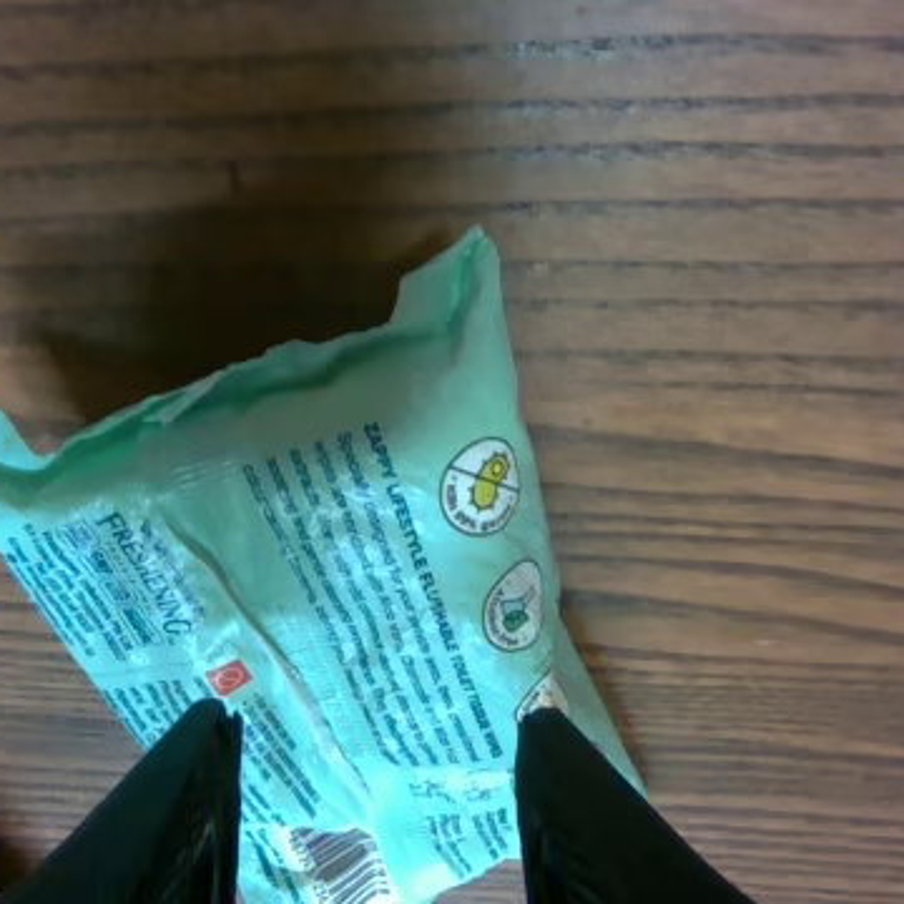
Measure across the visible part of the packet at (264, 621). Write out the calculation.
Physical size ≈ 6.9 cm
Edges: (88, 675), (545, 537)
Apparent size = √((545 − 88)² + (675 − 537)²) = 477 px
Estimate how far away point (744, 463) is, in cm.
13.6
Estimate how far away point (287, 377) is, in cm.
10.4
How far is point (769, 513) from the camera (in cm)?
14.0
